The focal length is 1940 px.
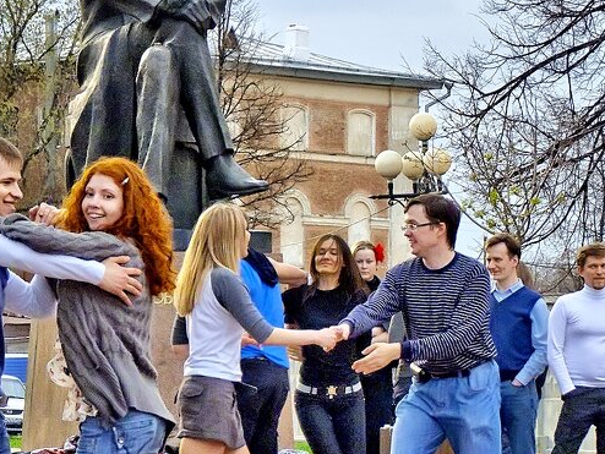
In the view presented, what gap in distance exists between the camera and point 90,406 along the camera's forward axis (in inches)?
266

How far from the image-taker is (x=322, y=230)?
71.9m

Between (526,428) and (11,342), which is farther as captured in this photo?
(11,342)

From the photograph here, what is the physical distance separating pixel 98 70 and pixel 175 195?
100cm

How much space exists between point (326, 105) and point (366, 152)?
2.38 meters

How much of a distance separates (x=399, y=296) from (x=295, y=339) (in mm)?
1888

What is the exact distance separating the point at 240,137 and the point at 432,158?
22.0 meters

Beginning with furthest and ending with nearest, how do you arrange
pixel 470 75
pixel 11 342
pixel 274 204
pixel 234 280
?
pixel 274 204 > pixel 11 342 > pixel 470 75 > pixel 234 280

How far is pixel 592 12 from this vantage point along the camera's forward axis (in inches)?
989

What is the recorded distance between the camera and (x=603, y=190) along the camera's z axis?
25.2 m

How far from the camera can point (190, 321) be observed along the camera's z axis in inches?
353

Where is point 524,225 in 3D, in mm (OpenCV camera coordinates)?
(2972, -16, 25914)

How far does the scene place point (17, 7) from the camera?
5845cm

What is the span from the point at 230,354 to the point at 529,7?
56.5 ft

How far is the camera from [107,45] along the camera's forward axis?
13.2 meters

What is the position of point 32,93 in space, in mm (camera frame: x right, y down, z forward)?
(-8371, -4138, 59980)

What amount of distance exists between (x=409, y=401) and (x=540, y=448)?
51.4 ft

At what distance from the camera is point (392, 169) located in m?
29.7

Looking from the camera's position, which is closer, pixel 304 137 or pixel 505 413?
pixel 505 413

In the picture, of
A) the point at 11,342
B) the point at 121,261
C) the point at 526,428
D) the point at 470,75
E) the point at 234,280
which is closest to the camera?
the point at 121,261

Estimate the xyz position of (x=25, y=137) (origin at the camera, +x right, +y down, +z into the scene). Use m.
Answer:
(-8.56, -2.76, 59.69)

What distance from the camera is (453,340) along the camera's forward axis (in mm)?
9544

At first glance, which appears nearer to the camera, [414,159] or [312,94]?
[414,159]
